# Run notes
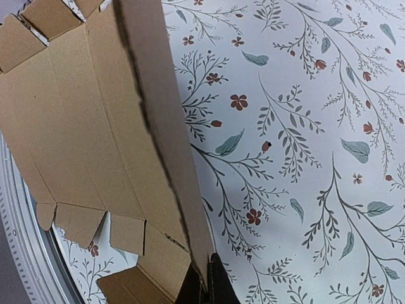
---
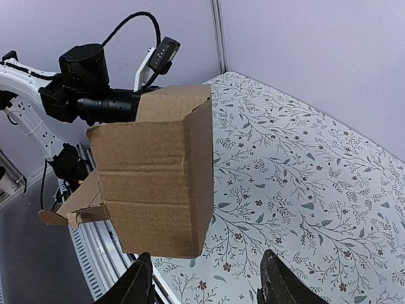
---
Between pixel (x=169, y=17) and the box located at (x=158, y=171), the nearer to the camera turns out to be the box located at (x=158, y=171).
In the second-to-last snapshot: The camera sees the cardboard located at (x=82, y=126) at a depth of 0.154 m.
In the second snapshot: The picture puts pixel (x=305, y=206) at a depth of 0.460 m.
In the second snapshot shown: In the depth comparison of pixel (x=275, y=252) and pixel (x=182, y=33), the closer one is pixel (x=275, y=252).
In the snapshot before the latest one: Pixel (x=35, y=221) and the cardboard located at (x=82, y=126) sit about 0.216 m from each other.
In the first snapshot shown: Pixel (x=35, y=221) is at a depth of 0.241 m.
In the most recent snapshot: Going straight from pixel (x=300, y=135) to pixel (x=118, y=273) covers 0.620 m.
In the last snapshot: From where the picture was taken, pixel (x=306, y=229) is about 0.420 m away.
